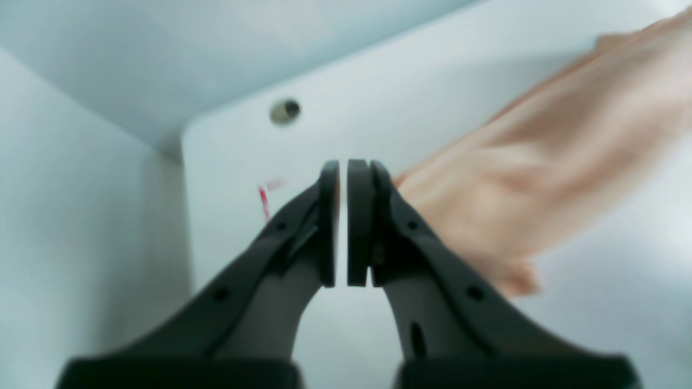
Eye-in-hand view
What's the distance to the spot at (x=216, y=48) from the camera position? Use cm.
51.7 cm.
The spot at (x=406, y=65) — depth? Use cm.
53.6 cm.
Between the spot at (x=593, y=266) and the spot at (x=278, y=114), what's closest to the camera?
The spot at (x=593, y=266).
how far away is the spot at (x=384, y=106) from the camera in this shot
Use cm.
51.7 cm.
